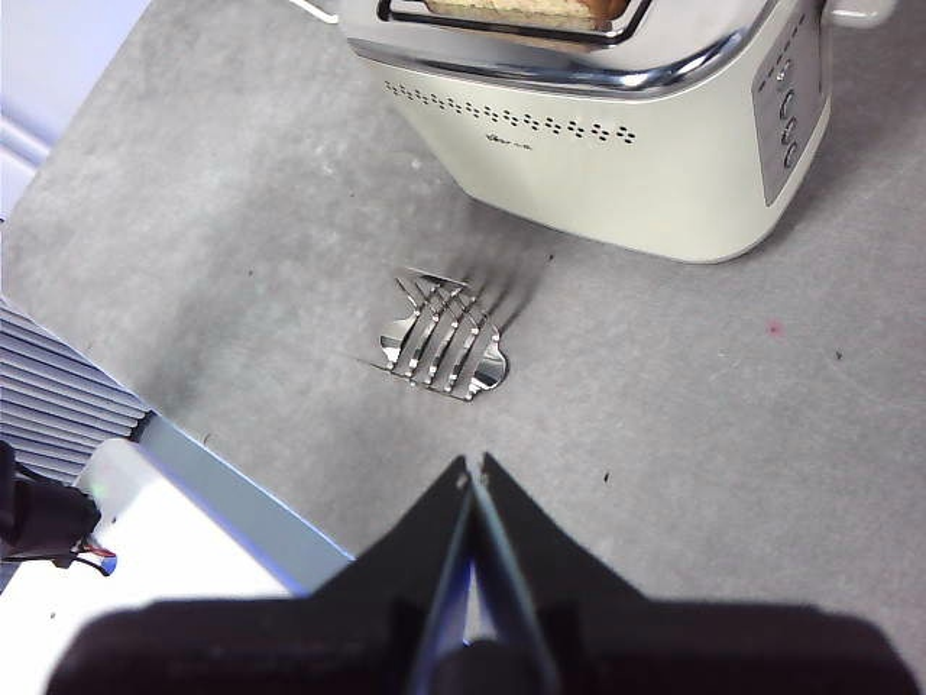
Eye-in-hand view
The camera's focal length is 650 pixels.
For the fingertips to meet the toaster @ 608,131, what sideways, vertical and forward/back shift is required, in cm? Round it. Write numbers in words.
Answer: right: six centimetres, up: five centimetres and forward: twenty-two centimetres
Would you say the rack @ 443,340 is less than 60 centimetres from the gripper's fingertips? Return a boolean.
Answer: true
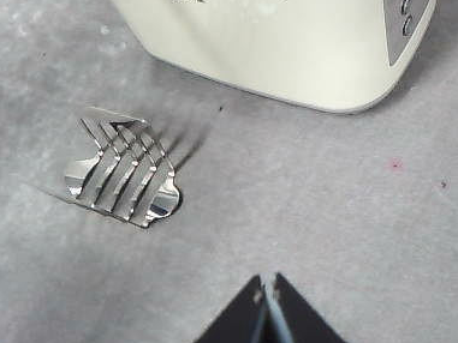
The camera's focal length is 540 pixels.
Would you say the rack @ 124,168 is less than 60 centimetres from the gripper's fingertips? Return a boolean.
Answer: true
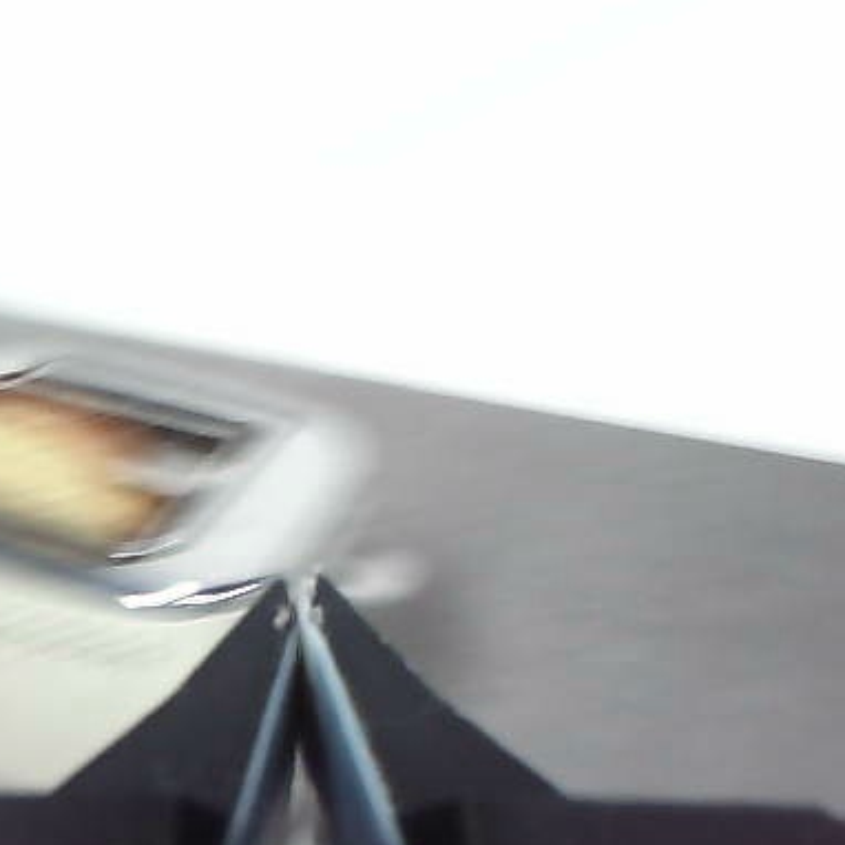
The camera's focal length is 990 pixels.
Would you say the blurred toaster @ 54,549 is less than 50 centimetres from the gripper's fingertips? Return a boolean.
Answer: true
